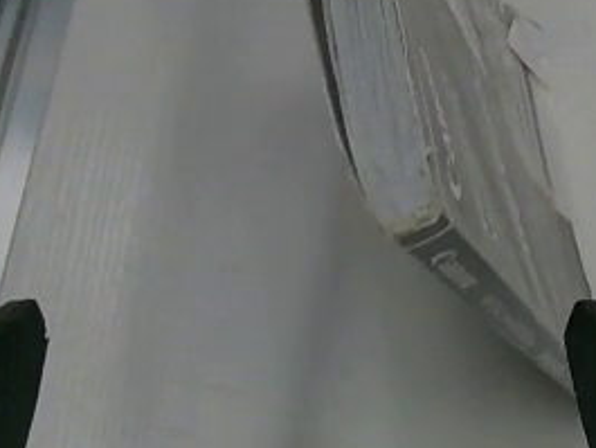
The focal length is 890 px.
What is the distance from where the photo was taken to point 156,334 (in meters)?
0.361

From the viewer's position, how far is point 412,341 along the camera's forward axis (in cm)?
36.4

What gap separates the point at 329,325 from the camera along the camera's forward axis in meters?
0.365

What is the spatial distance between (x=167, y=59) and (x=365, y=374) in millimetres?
165

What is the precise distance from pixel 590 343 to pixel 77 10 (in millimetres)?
326

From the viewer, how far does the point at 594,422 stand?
0.138m

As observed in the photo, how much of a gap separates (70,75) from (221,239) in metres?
0.103

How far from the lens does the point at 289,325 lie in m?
0.364

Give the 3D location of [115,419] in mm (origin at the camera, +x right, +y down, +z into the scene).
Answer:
(-71, 76, 350)

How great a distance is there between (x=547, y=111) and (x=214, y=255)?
0.163 meters

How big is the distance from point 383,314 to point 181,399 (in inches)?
3.49

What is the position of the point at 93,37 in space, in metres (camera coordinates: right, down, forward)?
(-0.093, -0.085, 0.401)

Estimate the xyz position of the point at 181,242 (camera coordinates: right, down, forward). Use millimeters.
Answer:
(-49, 7, 373)

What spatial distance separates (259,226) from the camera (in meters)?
0.376

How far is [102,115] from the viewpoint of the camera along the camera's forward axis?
38.9 centimetres

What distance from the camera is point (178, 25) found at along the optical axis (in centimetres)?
40.4

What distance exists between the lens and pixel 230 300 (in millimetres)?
366
